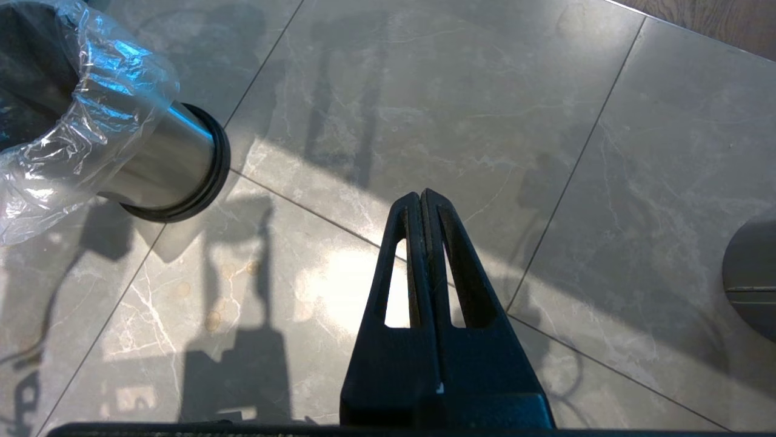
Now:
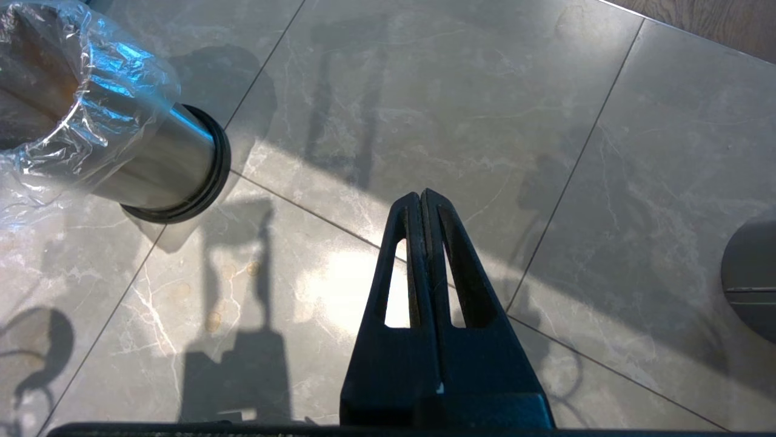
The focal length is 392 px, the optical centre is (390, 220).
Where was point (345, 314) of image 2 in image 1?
[345, 313]
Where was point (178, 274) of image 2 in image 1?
[178, 273]
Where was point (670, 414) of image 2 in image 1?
[671, 414]
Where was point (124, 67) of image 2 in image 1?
[123, 65]
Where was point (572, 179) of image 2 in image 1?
[573, 178]
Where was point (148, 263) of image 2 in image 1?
[147, 262]
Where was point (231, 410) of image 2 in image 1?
[231, 409]
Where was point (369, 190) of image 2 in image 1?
[369, 189]
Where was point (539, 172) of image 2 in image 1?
[540, 170]
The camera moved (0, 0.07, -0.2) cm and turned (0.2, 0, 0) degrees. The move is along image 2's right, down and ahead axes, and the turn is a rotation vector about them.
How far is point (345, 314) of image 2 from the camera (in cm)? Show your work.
Match in image 1: (345, 313)
Lens distortion: small
Without the rotation = (345, 313) rotated by (-0.2, 0, 0) degrees = (345, 314)
Shift in x = 345 − 345 = 0 px, too small to triangulate
Depth ≈ 63.8 cm
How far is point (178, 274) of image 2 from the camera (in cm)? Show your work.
Match in image 1: (178, 273)
Lens distortion: small
Without the rotation = (178, 273) rotated by (-0.2, 0, 0) degrees = (178, 274)
Shift in x = 178 − 178 = 0 px, too small to triangulate
Depth ≈ 67.3 cm
